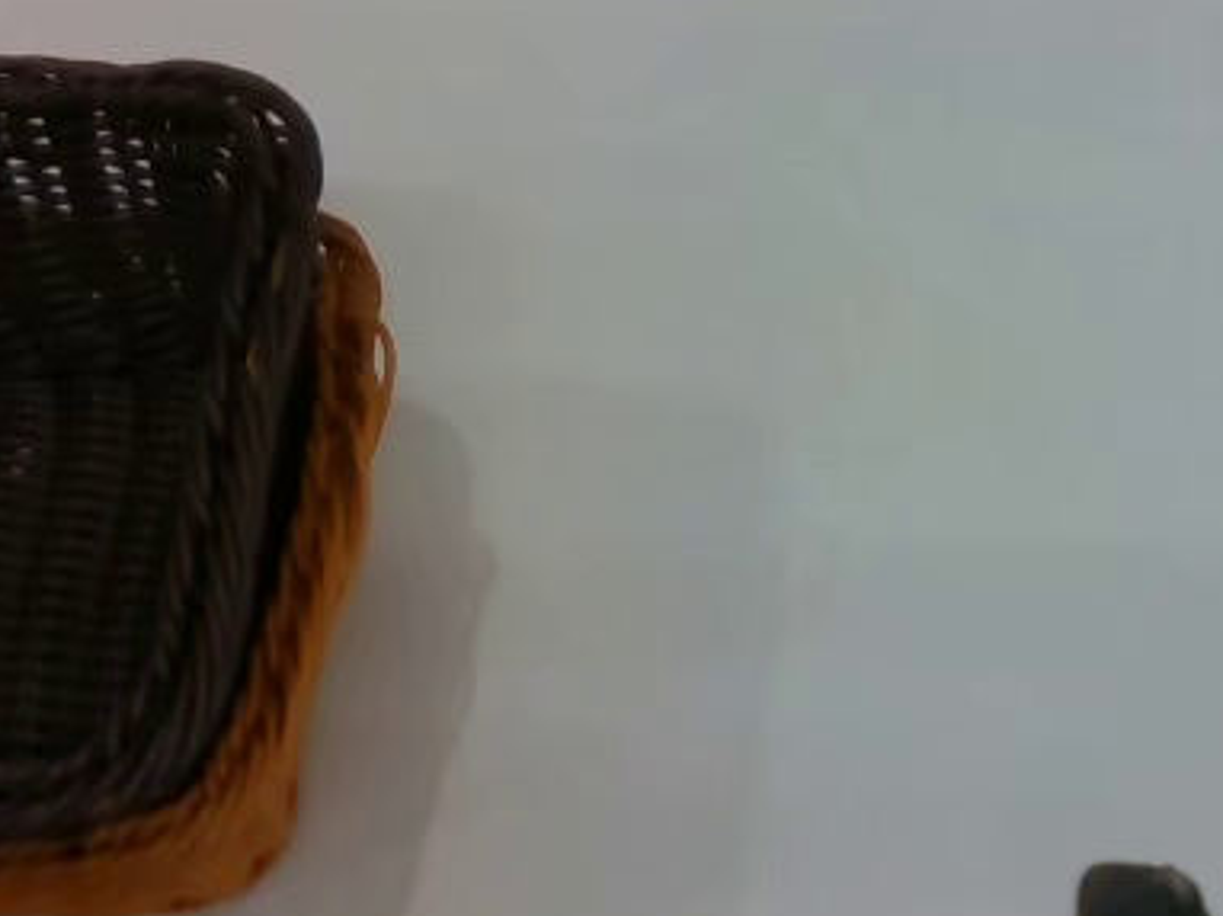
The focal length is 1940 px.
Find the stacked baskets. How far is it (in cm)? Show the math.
Pixel: (113, 517)
Opposite edges: (142, 65), (142, 914)
Size in the image = 914 - 65 = 849 px
Real size ≈ 22.7 cm
Depth = focal length * real size / size in the image = 1940 * 22.7 / 849 = 51.9 cm
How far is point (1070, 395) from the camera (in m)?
0.586
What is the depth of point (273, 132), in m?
0.522
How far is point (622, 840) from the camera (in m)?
0.510
